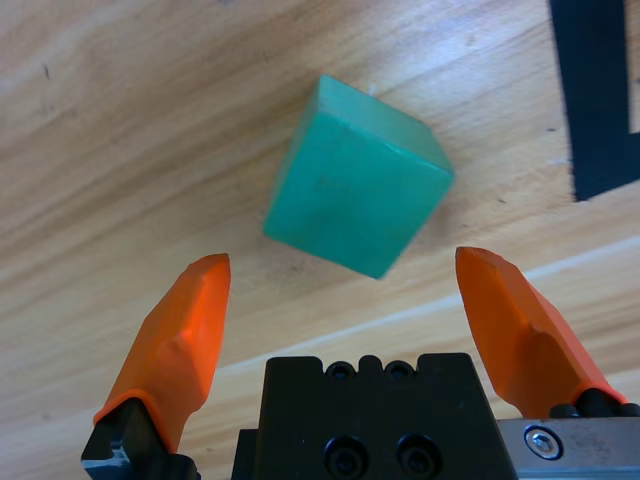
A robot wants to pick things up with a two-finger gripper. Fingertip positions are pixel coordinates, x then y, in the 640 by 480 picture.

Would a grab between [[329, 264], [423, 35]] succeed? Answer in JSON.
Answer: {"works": true}

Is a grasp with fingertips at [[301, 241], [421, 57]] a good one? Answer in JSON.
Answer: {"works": true}

